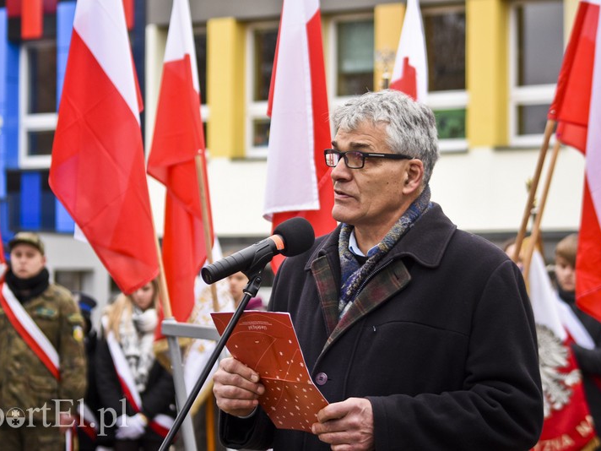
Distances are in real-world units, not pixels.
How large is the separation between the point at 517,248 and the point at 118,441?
3.38 m

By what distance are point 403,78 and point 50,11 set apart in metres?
10.1

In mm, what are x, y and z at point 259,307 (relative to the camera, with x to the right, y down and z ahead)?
(-288, 578, 7309)

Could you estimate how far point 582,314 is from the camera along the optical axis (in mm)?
6773

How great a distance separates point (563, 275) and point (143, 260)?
3031mm

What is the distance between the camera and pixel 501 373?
2.83 m

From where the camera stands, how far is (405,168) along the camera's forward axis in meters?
3.09

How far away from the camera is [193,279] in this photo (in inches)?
234

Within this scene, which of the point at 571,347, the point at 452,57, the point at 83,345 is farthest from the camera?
the point at 452,57

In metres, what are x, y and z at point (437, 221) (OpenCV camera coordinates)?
(0.41, -0.01, 3.11)

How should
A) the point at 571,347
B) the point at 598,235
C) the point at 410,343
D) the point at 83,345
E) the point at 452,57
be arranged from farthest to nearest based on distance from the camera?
the point at 452,57 → the point at 83,345 → the point at 571,347 → the point at 598,235 → the point at 410,343

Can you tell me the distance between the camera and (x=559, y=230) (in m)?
12.2

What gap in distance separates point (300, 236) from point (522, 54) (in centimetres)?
1044

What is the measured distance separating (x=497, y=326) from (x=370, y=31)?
1105 centimetres

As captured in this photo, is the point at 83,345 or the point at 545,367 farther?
the point at 83,345

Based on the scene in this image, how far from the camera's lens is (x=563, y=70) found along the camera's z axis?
18.1ft

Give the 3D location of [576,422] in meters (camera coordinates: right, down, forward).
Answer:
(1.60, 1.14, 6.02)

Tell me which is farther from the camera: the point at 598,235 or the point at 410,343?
the point at 598,235

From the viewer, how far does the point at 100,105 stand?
5.32 m

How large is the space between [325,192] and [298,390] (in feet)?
8.81

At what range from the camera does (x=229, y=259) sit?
2.72 metres

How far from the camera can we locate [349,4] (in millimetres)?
13422
